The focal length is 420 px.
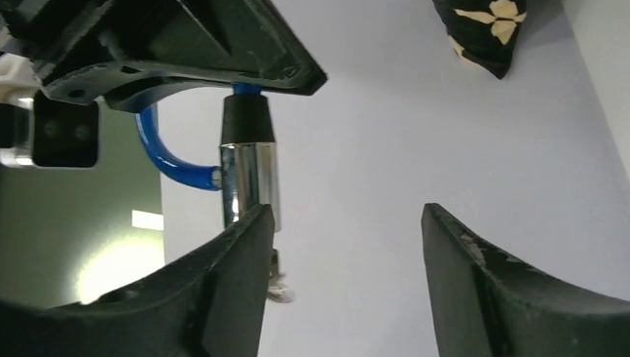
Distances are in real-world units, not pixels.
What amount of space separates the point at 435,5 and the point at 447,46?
0.096m

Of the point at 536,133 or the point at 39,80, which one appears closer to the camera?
the point at 39,80

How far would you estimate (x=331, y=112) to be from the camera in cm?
88.5

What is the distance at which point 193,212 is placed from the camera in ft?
3.406

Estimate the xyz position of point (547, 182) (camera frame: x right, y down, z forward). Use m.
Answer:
(0.393, 0.008, 0.675)

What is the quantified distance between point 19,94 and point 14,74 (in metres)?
0.010

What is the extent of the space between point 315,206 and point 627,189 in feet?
1.795

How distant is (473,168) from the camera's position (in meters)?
0.734

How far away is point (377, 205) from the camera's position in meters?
0.803

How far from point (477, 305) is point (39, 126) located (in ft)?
0.747

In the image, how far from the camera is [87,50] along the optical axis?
7.52 inches

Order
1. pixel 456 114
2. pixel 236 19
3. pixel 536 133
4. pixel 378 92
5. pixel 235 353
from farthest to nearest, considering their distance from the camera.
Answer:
pixel 378 92 → pixel 456 114 → pixel 536 133 → pixel 236 19 → pixel 235 353

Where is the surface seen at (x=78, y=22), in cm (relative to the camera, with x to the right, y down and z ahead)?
(-10.2, -6.8, 18.8)

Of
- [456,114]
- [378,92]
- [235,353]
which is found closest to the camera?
[235,353]

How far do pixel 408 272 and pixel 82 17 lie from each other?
0.671 m

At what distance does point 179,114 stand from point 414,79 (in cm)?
58.1

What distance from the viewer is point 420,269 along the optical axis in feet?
2.444

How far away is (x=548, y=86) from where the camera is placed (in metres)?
0.699

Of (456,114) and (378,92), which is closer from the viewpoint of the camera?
(456,114)

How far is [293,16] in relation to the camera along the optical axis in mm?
972

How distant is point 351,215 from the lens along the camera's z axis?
0.823 m

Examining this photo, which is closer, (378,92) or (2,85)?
(2,85)

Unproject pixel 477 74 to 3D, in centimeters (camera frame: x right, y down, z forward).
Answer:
(30.8, -19.6, 76.1)
